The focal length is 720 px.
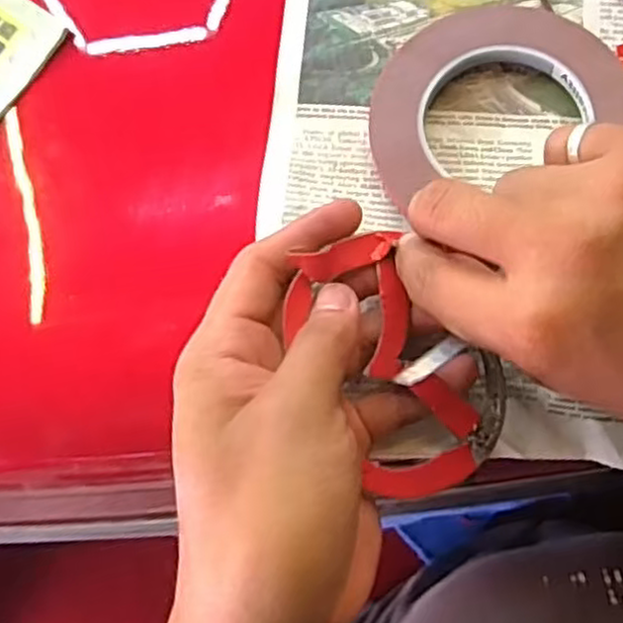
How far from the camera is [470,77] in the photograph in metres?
0.340

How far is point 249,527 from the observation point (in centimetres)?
23.4

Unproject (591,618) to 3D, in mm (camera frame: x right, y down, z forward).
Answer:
(131, 136, 343)

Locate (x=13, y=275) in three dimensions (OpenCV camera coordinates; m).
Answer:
(-0.135, -0.022, 0.367)

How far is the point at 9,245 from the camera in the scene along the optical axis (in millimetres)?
370

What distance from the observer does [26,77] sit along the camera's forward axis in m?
0.381

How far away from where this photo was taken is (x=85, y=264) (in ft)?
1.185

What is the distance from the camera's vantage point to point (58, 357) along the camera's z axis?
35.6 cm

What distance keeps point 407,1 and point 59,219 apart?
20.2 centimetres

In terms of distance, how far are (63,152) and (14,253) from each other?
2.10 inches

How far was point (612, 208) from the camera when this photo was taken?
0.209m

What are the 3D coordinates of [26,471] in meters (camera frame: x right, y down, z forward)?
(-0.120, 0.064, 0.359)

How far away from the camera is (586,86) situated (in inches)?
12.34

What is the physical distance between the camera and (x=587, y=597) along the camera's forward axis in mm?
356
